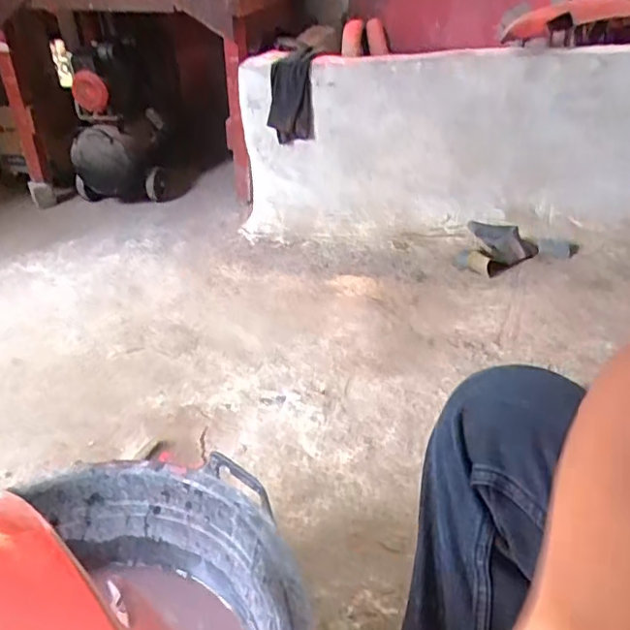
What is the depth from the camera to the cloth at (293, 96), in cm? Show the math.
Opposite edges: (292, 51), (289, 143)
Physical size across the line of sight ~ 22.8 cm
Size in the image = sqrt((292 - 289)**2 + (143 - 51)**2) = 92 px
Focal length ~ 590 px
Distance from the camera = focal length * physical size / size in the image = 590 * 22.8 / 92 = 146.2 cm
